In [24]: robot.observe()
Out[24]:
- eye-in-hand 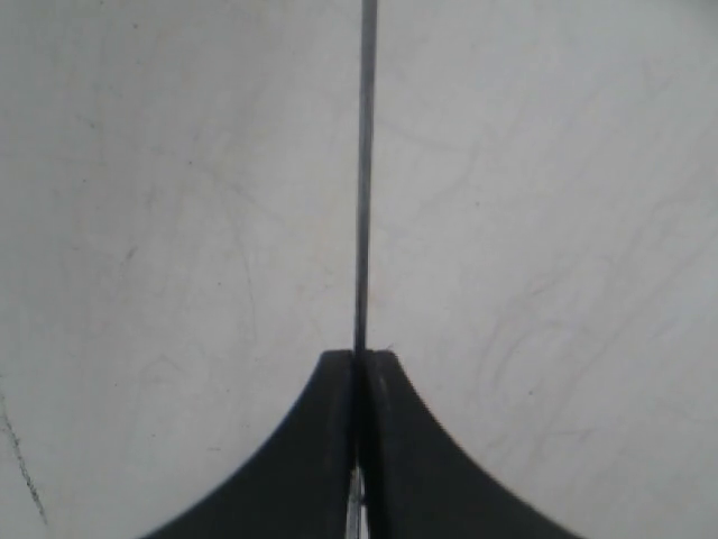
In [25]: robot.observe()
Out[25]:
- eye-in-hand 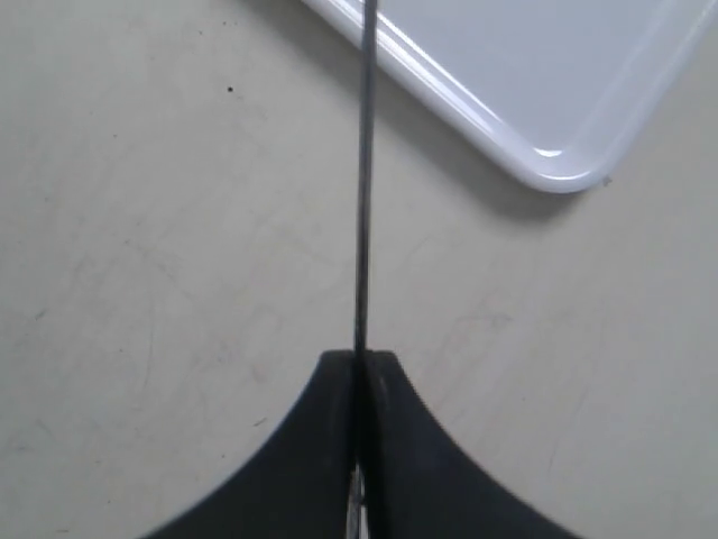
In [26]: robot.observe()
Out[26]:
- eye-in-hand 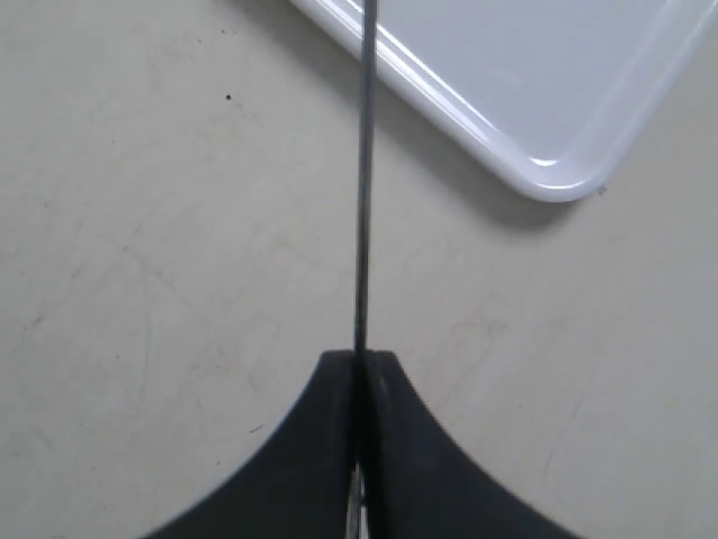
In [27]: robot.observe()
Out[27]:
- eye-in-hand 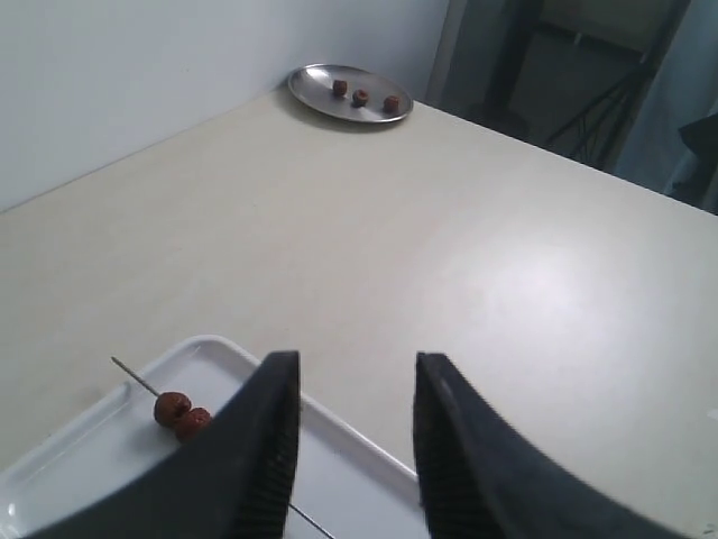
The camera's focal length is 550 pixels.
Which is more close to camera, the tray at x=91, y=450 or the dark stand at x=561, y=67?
the tray

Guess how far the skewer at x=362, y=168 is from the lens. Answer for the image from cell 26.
0.213 m

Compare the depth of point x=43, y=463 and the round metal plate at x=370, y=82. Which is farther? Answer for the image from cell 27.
the round metal plate at x=370, y=82

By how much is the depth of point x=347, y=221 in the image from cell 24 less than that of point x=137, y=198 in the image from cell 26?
0.040 m

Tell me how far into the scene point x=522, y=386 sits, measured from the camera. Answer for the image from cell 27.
0.472 m

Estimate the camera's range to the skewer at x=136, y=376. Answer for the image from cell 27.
0.419 m

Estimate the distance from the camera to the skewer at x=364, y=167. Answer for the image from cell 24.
0.149 m

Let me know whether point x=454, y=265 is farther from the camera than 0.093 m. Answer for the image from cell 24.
yes

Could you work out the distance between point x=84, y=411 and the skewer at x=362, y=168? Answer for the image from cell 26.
0.130 m

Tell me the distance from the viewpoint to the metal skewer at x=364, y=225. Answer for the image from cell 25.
0.210 m

